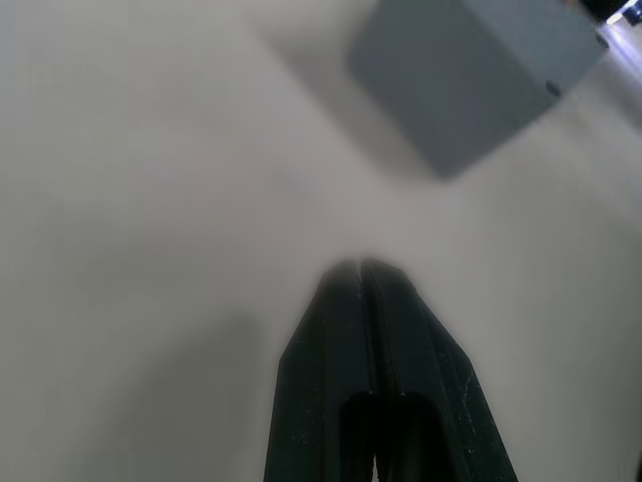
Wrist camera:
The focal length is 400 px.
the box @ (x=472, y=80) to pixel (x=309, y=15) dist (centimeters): 9
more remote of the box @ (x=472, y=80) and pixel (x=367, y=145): pixel (x=367, y=145)
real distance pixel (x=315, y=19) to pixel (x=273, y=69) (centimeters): 4
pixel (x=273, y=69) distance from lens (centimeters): 18
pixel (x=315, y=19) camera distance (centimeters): 19
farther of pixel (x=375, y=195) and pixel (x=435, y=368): pixel (x=375, y=195)
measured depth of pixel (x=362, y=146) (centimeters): 18
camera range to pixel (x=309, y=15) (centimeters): 19
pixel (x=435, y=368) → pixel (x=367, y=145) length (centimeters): 14
